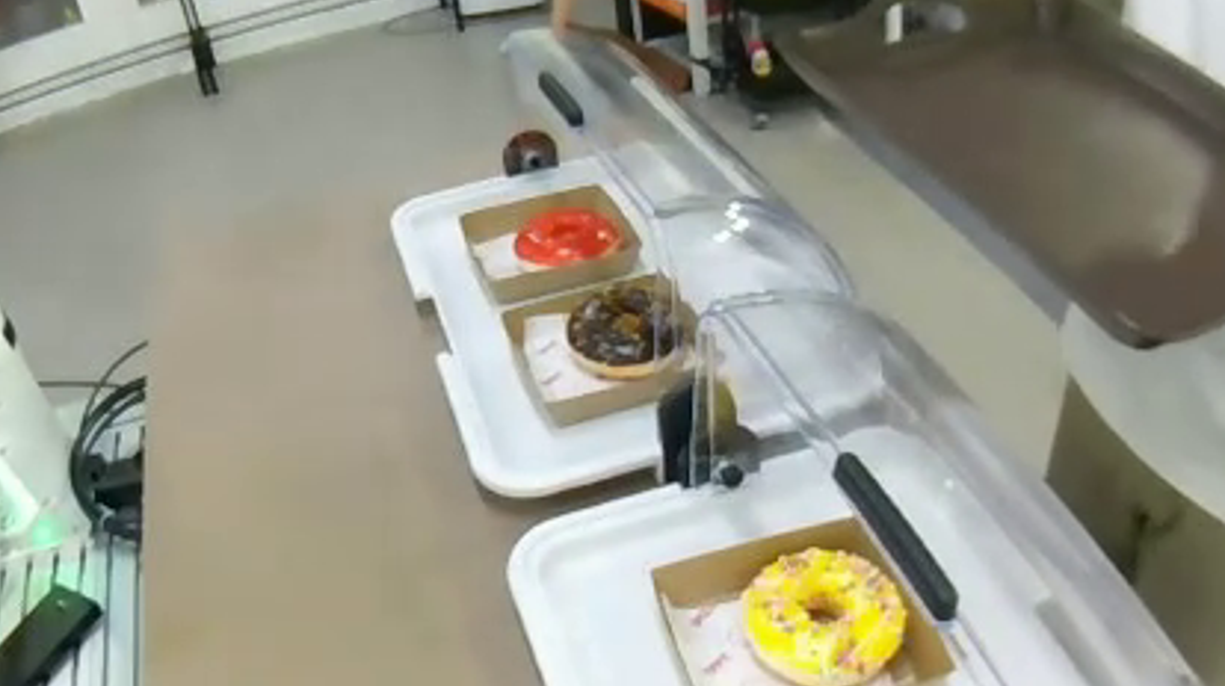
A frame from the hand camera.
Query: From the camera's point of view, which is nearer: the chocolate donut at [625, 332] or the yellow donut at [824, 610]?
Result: The yellow donut is nearer the lens.
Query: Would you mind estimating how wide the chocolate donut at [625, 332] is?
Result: That'd be about 3.5 inches.
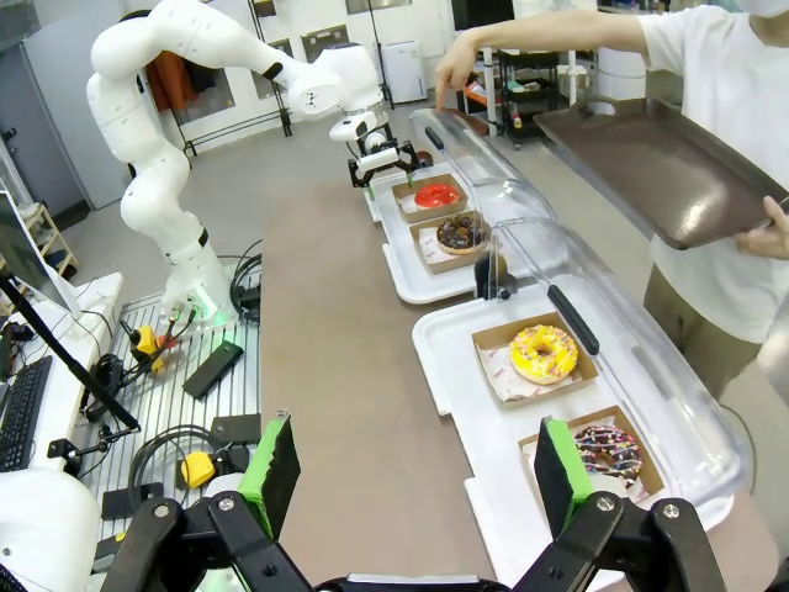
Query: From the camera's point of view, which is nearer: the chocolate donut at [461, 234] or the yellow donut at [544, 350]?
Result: The yellow donut is nearer the lens.
